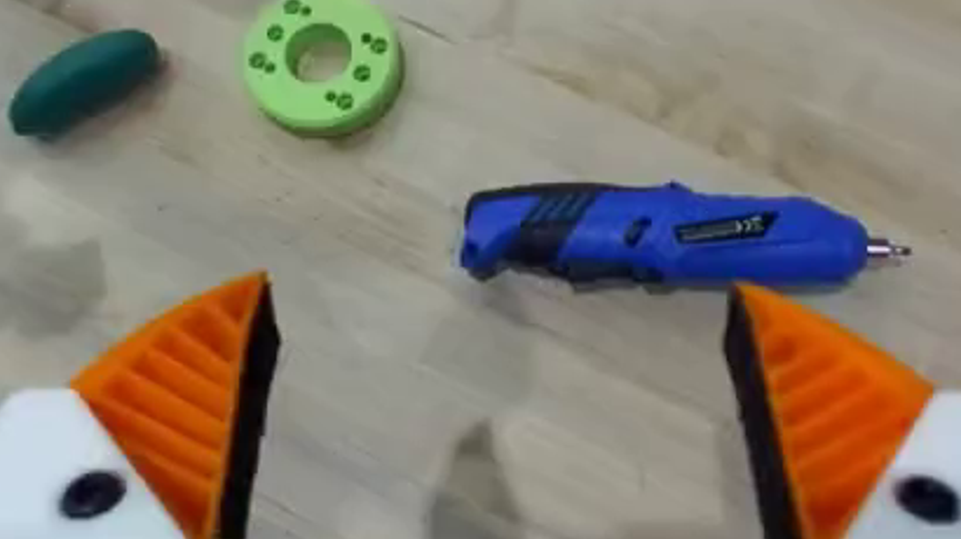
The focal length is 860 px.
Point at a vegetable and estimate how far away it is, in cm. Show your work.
Position in the image: (85, 83)
Endpoints: (8, 121), (156, 40)
Apparent size = sqrt((156 - 8)^2 + (121 - 40)^2) = 169 px
True size ≈ 9.2 cm
Distance from the camera = focal length * true size / apparent size = 860 * 9.2 / 169 = 46.8 cm
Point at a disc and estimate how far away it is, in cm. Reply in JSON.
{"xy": [326, 64], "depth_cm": 49.9}
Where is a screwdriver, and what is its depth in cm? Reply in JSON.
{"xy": [673, 237], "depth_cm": 42.2}
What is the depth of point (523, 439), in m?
0.442
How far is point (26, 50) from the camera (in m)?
0.516
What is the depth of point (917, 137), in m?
0.474
